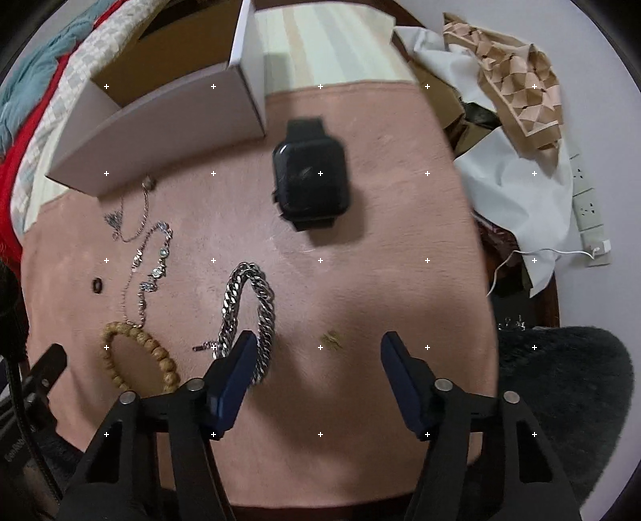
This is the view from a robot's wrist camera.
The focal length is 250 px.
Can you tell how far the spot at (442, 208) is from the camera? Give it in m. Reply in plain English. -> The camera is 0.140 metres from the spot at (442, 208).
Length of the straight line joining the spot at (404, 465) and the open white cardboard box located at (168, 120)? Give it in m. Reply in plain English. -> Close to 0.269 metres.
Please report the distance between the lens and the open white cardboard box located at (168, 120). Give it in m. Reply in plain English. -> Looks like 0.105 metres.
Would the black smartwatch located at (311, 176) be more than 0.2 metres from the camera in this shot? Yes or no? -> No
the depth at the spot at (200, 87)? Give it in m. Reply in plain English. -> The spot at (200, 87) sits about 0.090 metres away.
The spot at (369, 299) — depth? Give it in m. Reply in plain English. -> The depth is 0.137 metres.
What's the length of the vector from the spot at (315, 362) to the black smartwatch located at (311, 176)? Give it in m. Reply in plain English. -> About 0.098 metres apart.
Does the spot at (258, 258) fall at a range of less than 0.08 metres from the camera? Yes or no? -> No
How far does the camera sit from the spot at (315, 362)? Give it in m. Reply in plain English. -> Looks like 0.135 metres.
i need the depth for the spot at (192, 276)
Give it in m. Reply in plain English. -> Around 0.142 metres.
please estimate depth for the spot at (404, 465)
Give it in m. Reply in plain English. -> That's 0.125 metres.
